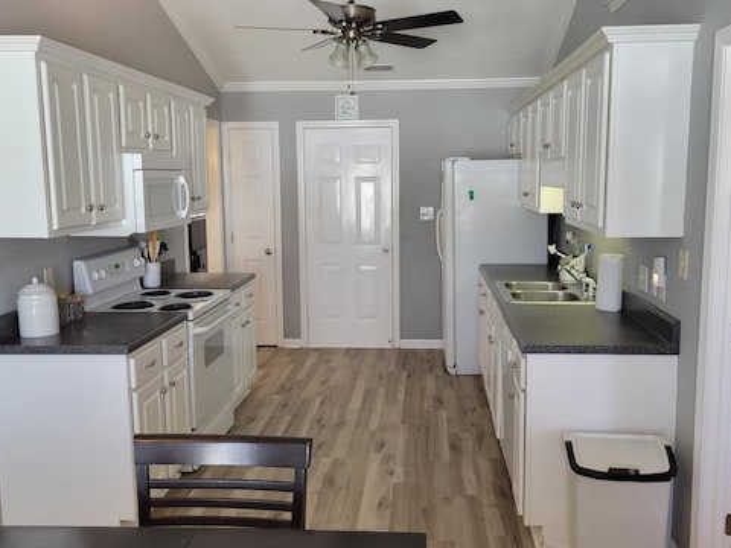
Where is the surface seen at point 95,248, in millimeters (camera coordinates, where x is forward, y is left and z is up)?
(3992, 1555, 145)

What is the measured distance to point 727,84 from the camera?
2.37 metres

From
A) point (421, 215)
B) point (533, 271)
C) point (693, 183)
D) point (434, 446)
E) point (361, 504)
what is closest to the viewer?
point (693, 183)

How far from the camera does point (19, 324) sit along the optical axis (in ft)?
10.5

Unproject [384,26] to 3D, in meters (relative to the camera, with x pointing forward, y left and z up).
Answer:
(3.84, -0.11, 1.39)

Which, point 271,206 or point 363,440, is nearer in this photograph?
point 363,440

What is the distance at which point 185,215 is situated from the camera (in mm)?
4255

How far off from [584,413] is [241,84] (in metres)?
4.66

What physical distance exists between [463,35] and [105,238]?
10.2ft

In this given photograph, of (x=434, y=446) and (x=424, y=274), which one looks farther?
(x=424, y=274)

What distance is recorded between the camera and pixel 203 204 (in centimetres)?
476

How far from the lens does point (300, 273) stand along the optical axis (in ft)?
21.7

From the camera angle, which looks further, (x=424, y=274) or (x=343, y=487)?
(x=424, y=274)

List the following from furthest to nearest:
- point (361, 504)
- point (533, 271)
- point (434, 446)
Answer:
point (533, 271)
point (434, 446)
point (361, 504)

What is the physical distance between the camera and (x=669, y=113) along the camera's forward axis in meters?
2.70

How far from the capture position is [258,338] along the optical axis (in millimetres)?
6715

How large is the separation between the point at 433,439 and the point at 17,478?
2.35 m

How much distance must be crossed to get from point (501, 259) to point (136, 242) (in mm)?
2758

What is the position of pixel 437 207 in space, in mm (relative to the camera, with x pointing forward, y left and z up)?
(6406, -682, 623)

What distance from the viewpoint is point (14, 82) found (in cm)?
285

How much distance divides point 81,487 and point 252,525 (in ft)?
5.47

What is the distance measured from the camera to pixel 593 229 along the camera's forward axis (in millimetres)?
3028

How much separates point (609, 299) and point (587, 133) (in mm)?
942
